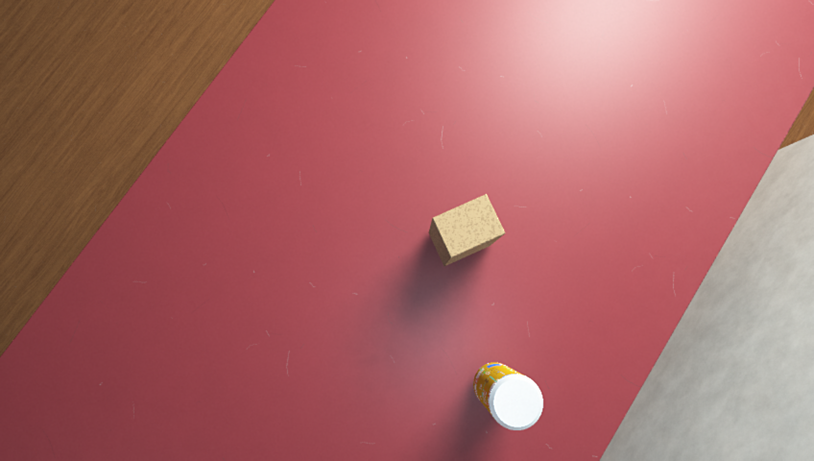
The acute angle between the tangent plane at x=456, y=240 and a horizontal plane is 0 degrees.
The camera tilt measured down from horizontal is 81 degrees.
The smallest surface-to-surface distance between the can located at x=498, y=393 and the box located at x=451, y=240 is 131 mm.
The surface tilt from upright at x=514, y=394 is 90 degrees.
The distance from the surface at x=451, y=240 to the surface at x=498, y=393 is 163 mm.
